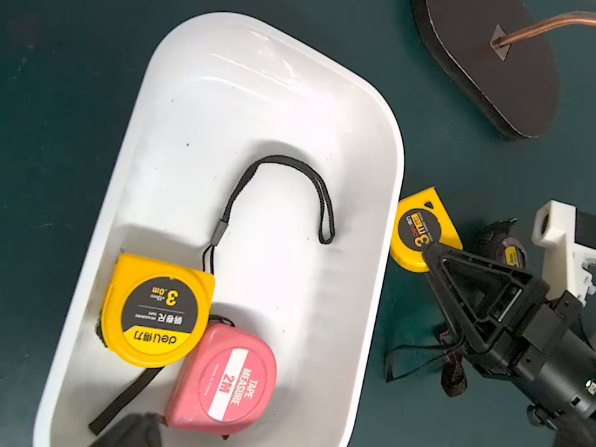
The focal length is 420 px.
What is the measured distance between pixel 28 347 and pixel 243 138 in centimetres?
16.3

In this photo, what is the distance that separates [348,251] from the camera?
0.972ft

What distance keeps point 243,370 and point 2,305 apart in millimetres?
130

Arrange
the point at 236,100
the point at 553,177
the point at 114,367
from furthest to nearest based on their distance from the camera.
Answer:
1. the point at 553,177
2. the point at 236,100
3. the point at 114,367

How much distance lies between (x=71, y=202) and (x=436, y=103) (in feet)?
0.942

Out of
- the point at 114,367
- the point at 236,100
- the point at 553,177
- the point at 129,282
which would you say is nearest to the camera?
the point at 129,282

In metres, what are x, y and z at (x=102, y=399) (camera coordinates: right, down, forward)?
(-0.108, 0.093, 0.258)

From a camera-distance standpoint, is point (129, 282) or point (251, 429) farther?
point (251, 429)

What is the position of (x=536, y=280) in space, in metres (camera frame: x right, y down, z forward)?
(0.169, 0.038, 0.274)

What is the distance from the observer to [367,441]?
33.2 cm

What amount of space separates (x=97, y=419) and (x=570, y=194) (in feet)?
1.613

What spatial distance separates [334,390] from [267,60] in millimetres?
200

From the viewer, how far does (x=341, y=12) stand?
1.059 feet

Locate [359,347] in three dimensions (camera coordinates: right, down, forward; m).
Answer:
(0.041, 0.074, 0.264)

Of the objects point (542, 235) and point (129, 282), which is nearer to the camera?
point (129, 282)

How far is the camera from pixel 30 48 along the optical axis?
0.245m

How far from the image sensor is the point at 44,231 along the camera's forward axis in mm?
249

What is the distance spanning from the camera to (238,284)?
0.291 m

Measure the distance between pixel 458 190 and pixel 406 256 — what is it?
0.095 m

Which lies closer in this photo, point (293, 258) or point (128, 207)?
point (128, 207)

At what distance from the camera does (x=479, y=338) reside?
272mm

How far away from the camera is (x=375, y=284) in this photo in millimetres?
266

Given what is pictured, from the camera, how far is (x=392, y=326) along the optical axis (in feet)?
1.126
